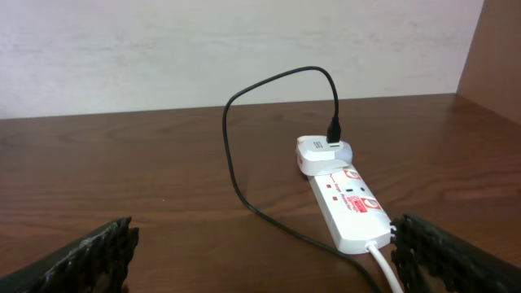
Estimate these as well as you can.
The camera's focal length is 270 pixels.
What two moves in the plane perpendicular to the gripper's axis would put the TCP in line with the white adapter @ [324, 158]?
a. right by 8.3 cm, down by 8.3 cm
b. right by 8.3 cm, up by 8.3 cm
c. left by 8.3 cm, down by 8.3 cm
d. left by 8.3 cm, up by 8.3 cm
a
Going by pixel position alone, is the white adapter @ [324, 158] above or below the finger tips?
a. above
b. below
a
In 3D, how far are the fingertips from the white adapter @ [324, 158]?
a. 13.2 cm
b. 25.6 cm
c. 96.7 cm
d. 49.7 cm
b
